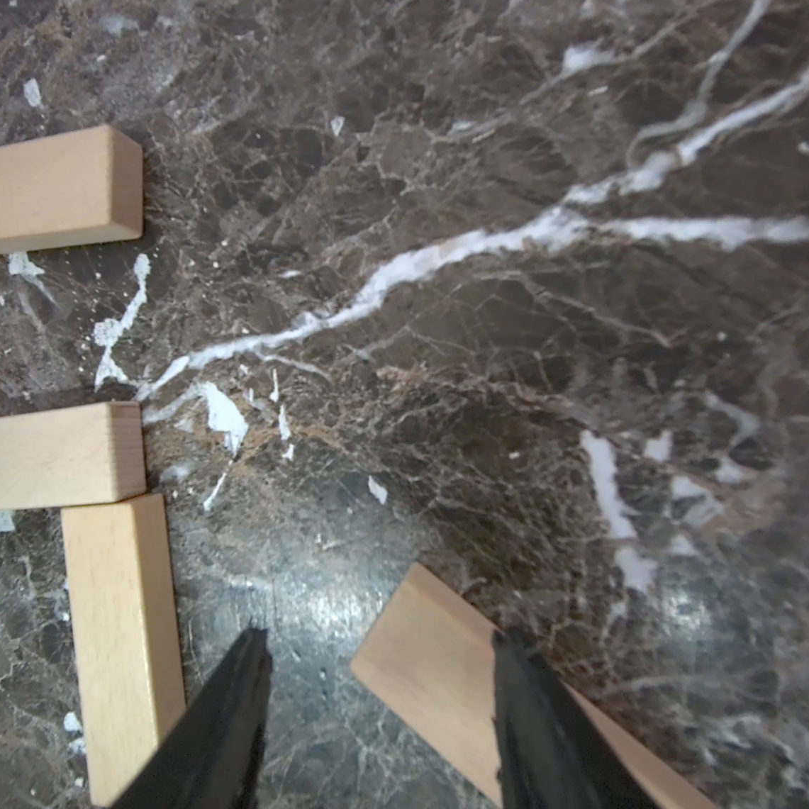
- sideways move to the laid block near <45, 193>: Left by 11 centimeters.
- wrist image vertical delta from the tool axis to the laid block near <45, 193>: Up by 7 centimeters.
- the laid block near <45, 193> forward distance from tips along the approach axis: 10 centimeters.
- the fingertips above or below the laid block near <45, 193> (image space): Below.
